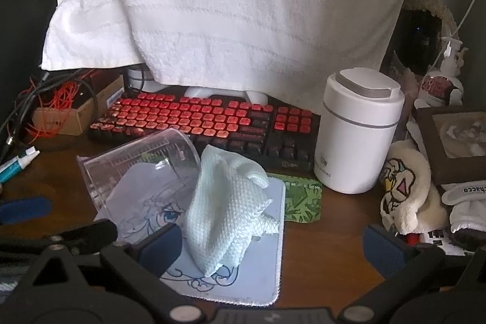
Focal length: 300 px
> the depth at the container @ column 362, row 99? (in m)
About 0.284 m
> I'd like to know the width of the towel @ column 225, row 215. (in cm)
About 8.9 cm
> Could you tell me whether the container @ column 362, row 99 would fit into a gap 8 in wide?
Yes
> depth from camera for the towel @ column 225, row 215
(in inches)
About 9.8 in
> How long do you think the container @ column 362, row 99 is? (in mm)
About 152 mm
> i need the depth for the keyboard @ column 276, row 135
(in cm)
About 41.1 cm
